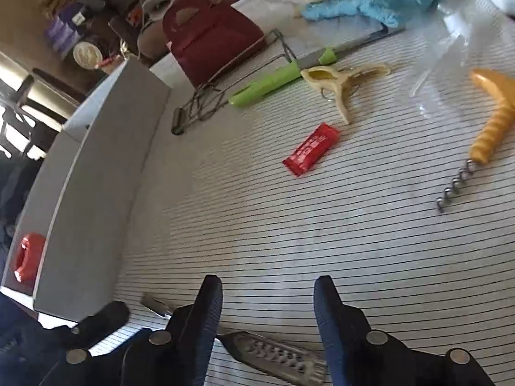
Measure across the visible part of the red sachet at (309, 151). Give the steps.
True size ≈ 4.8 cm
Edge pixels: (290, 171), (334, 128)
Size in the image = √((334 − 290)² + (171 − 128)²) = 62 px
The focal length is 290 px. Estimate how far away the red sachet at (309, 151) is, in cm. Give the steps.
Depth = focal length × true size ÷ size in the image = 290 × 4.8 ÷ 62 = 22.5 cm
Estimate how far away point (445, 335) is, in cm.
11.8
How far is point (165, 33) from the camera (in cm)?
31.0
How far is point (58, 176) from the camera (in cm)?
52.4
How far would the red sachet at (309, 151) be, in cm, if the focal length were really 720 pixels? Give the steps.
Depth = focal length × true size ÷ size in the image = 720 × 4.8 ÷ 62 = 55.7 cm
